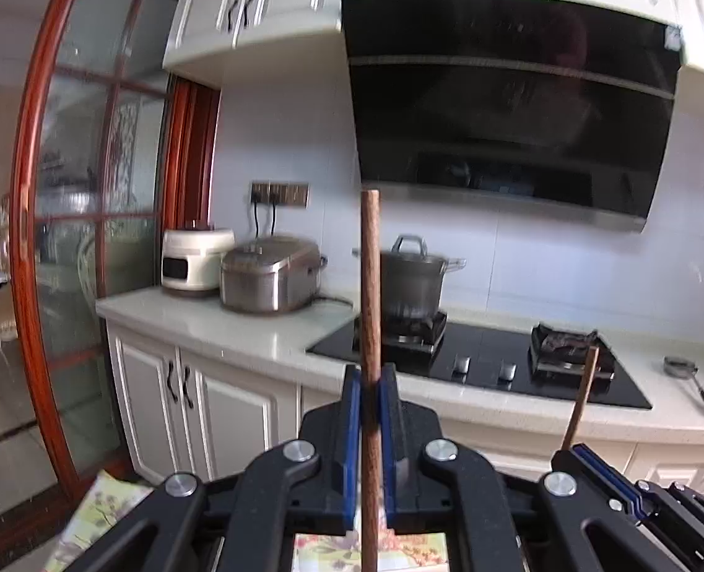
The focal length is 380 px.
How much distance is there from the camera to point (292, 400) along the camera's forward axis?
2.756ft

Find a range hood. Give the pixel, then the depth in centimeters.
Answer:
[509,111], 87.1 centimeters

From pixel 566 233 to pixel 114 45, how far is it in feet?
5.720

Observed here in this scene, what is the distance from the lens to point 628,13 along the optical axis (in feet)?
1.819

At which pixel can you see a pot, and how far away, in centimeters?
(410, 275), 91.5 centimeters

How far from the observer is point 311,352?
86.7 cm

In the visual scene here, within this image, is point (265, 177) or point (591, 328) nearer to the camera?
point (591, 328)

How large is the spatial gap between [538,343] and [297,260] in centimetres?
71.1

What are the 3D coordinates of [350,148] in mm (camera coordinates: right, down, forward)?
(-10, -487, 1294)

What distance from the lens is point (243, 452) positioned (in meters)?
0.942

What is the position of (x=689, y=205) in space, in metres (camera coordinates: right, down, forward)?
(1.124, -0.271, 0.884)

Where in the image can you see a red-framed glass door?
(63, 247)

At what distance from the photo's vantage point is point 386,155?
3.577ft

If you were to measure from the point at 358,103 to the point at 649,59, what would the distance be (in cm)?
82.2

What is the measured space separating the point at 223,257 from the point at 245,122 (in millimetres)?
673

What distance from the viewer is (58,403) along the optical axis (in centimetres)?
105.9

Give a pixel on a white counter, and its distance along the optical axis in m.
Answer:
(249, 328), 1.003 m

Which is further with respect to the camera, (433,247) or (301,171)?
(301,171)

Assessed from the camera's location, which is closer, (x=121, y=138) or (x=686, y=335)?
(x=686, y=335)

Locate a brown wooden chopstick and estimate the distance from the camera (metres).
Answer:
[369, 309], 0.117 metres

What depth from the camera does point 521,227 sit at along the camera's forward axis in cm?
112.7

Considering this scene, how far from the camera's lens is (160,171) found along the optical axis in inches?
55.69

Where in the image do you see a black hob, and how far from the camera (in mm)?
[484, 365], 835 mm
